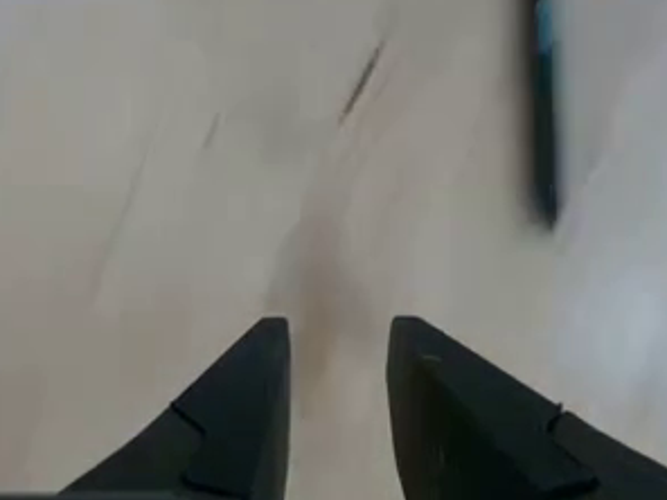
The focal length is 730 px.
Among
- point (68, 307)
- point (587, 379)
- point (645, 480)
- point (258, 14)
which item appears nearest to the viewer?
point (645, 480)

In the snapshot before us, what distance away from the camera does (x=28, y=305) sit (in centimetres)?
19.5

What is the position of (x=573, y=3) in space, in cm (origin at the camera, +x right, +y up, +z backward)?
(8.4, 8.7, -26.3)

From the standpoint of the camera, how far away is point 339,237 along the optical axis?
229 millimetres

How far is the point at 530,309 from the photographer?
253 mm

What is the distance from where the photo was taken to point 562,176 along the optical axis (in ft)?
0.849

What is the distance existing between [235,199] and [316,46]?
0.055m

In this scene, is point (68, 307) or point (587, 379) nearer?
point (68, 307)

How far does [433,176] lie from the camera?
24.1 cm

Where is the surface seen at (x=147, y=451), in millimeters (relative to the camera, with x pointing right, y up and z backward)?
(-17, -19, -67)

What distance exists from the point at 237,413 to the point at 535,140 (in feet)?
0.664

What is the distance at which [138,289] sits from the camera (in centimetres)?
20.6

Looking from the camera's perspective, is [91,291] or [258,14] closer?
[91,291]

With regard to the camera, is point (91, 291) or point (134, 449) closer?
point (134, 449)

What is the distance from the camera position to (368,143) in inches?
9.17

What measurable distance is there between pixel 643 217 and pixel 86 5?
0.665 feet

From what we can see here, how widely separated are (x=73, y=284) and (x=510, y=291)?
14.1 centimetres

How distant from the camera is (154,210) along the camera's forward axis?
0.208 meters

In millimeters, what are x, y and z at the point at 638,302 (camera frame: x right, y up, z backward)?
(108, -19, -270)

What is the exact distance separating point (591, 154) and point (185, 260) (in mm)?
148

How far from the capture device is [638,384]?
26.9 centimetres

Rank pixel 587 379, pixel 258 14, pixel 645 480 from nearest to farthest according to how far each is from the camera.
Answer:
pixel 645 480
pixel 258 14
pixel 587 379
